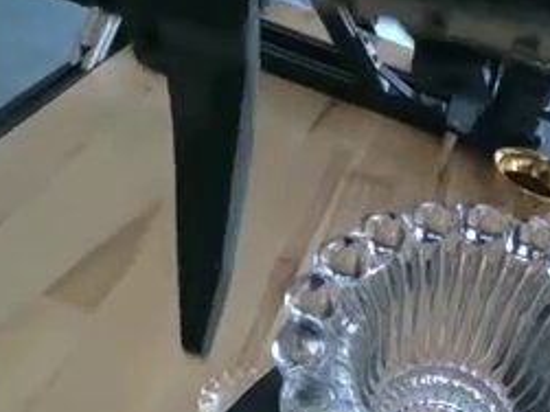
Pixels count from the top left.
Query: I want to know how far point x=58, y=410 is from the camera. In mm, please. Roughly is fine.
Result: 354
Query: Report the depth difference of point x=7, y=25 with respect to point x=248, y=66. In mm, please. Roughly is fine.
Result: 2208
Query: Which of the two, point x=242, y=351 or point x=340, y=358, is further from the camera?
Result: point x=242, y=351
